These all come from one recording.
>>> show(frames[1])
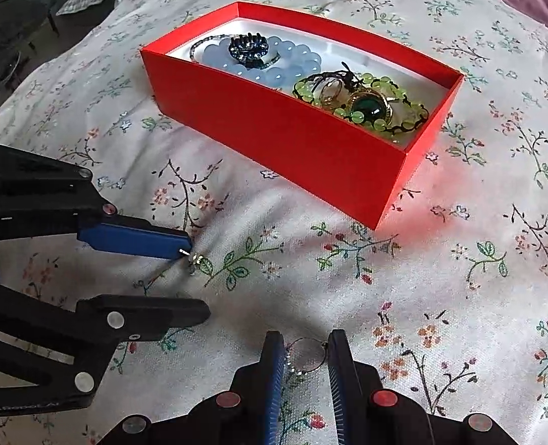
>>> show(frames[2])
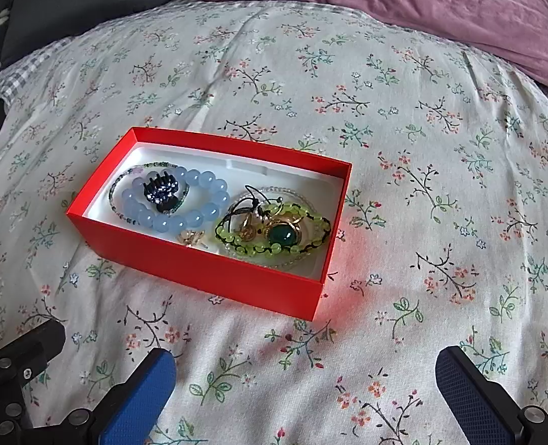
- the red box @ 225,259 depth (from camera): 15.9 cm
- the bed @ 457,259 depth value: 21.1 cm
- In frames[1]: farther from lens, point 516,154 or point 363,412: point 516,154
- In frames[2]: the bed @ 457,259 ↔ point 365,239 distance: 7.7 cm
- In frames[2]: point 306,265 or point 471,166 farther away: point 471,166
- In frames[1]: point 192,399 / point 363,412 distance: 8.1 cm
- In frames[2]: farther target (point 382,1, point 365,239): point 382,1
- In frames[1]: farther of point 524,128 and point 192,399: point 524,128
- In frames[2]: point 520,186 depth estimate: 24.6 cm
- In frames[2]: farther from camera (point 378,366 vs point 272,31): point 272,31
